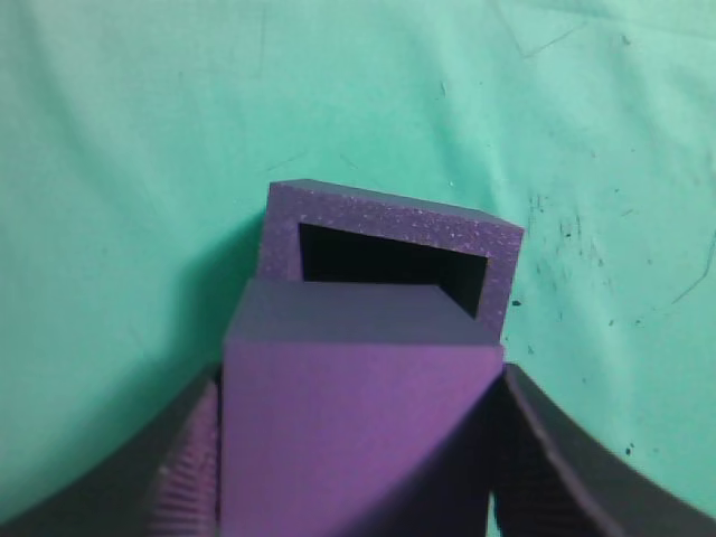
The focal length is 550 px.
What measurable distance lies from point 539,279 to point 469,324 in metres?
0.135

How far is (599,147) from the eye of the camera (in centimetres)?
24.1

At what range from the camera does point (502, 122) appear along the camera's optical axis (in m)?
0.242

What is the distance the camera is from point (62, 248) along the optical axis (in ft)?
0.857

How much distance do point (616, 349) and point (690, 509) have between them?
0.197 metres

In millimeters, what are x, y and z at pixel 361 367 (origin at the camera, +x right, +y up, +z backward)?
(0, -23, -107)

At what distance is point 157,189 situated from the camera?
0.255 m

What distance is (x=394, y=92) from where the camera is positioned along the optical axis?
243 mm

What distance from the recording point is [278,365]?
0.105 meters

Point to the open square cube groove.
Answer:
(387,260)

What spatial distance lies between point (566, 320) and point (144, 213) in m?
0.201

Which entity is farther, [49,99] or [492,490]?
[49,99]

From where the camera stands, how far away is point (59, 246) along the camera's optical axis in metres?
0.261

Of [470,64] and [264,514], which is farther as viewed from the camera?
[470,64]

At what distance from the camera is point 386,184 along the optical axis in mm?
248

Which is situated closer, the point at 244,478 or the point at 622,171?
the point at 244,478

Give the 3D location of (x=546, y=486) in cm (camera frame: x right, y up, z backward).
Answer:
(2.9, -3.7, -8.7)

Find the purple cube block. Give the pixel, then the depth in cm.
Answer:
(358, 425), 10.8 cm
